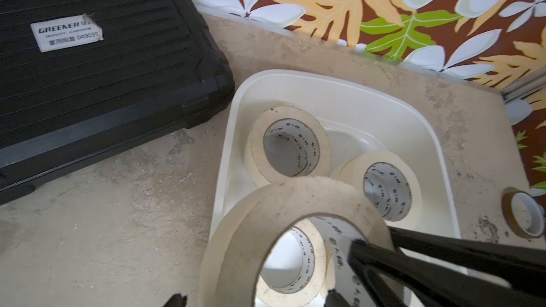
Which horizontal way, in image terms, does the masking-tape roll at pixel column 284, row 122 need to be moved to align with the gripper?
Left.
is the black case at pixel column 39, row 113 on the left or right of the robot's hand in this shot?
Left.
up or down in the image to move the gripper away from the black case at pixel column 39, row 113?
Down.
Looking at this image, if the gripper moves 3 in forward, will the fingertips stop short of the black case at pixel column 39, row 113?
Yes.
